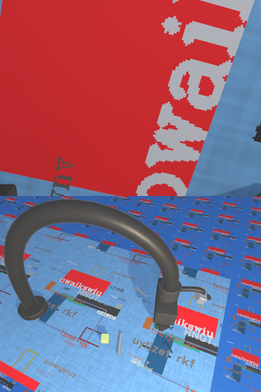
Prompt: How far does pixel [197, 174] lie from the point of view of this shot?
Response: Close to 13.6 centimeters.

Prompt: In this picture, how far from the camera is pixel [18, 43]?
Response: Depth: 12.1 centimeters.

Prompt: What depth does the camera see pixel [137, 171] at?
Response: 13.7 centimeters or so.

Prompt: Looking at this photo, what's the depth of pixel [62, 131]?
Response: Around 13.3 centimeters.

Prompt: Range to pixel [47, 158]?
Response: It's roughly 13.8 centimeters from the lens.

